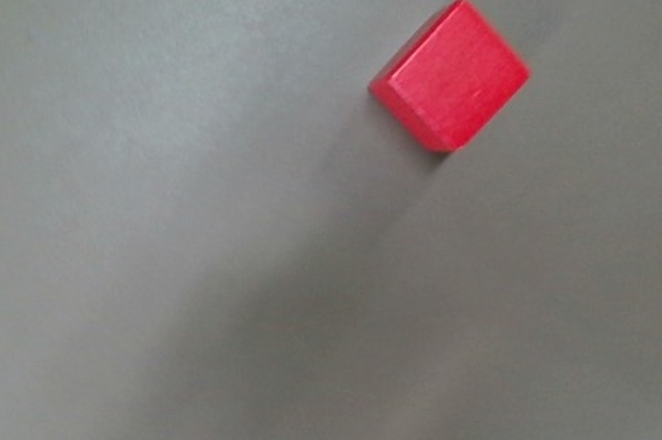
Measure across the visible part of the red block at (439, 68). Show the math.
Actual span ≈ 5.2 cm
Opposite edges: (410, 39), (490, 119)
Apparent span = √((490 − 410)² + (119 − 39)²) = 113 px
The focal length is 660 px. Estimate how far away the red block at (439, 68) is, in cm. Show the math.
Depth = focal length × actual span ÷ apparent span = 660 × 5.2 ÷ 113 = 30.4 cm
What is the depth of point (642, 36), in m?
0.35
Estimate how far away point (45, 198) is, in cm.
34.5
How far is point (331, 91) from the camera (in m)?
0.34
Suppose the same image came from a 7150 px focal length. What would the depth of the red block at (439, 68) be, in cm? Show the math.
Depth = focal length × actual span ÷ apparent span = 7150 × 5.2 ÷ 113 = 329.0 cm
